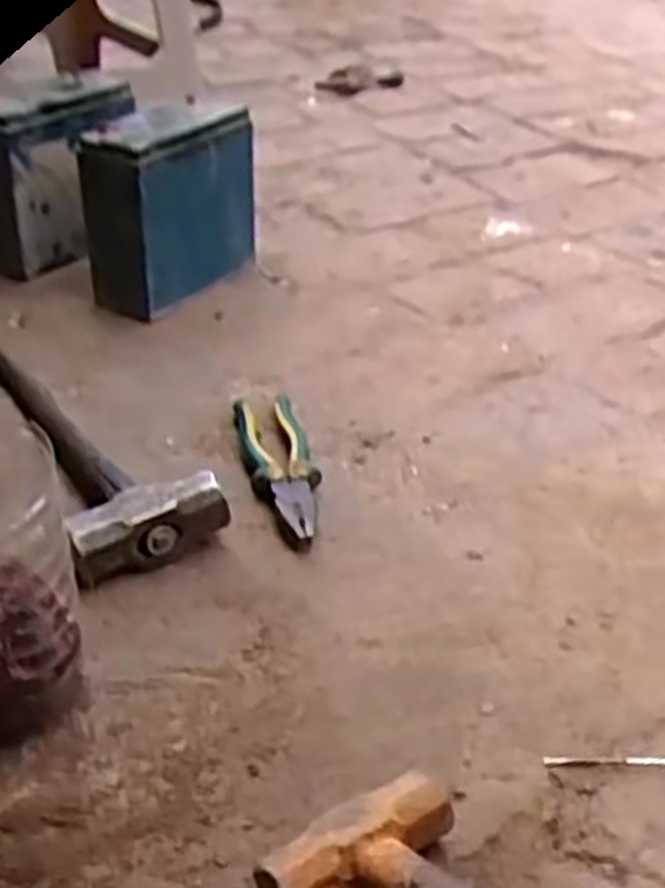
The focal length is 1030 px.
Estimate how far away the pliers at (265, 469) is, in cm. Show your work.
Edge pixels: (245, 400), (303, 549)
Actual size across the line of sight ≈ 12.6 cm
Apparent size = √((303 - 245)² + (549 - 400)²) = 160 px
Depth = focal length · actual size / apparent size = 1030 · 12.6 / 160 = 81.1 cm
